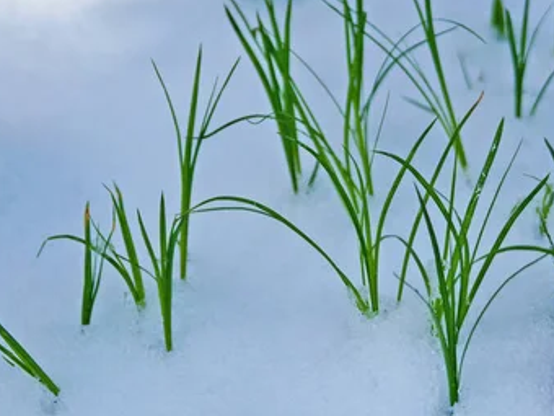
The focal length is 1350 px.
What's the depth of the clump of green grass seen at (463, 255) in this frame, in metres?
0.45 metres

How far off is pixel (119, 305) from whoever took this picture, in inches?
19 inches

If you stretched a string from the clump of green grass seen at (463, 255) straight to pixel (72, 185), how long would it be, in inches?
6 inches

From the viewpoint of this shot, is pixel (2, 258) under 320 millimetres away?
no

